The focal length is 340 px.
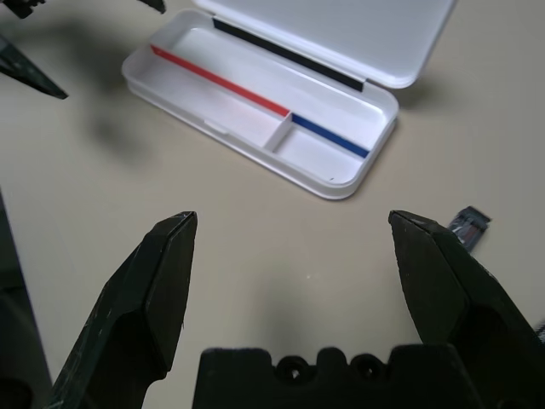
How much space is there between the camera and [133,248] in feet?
0.677

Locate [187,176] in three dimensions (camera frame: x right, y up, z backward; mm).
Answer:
(-52, 18, -222)

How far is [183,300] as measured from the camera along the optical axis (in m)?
0.105

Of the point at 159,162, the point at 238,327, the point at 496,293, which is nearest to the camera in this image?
the point at 496,293

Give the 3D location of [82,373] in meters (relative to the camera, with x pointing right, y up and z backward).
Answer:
(-0.034, -0.031, -0.062)

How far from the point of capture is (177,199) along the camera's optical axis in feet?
0.707

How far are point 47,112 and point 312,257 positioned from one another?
22.5 cm

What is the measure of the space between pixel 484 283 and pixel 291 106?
0.186 meters

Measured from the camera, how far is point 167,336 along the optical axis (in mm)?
89

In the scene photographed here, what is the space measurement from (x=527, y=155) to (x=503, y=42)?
10.2 cm

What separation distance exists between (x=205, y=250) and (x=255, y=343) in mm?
61

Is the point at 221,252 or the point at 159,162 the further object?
the point at 159,162

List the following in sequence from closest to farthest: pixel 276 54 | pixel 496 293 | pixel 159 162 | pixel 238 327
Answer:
pixel 496 293, pixel 238 327, pixel 159 162, pixel 276 54

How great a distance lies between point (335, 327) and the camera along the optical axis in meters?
0.182

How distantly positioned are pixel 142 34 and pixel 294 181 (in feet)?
0.624

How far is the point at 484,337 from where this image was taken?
7.4 centimetres

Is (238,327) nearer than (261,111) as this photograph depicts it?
Yes

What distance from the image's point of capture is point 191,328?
0.186m

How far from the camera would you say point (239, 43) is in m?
0.267

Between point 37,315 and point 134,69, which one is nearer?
point 37,315

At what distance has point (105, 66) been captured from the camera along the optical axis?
27.0cm

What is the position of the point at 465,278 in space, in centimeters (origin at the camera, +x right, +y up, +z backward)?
(4.8, -1.8, -7.9)

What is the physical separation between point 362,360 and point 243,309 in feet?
0.444
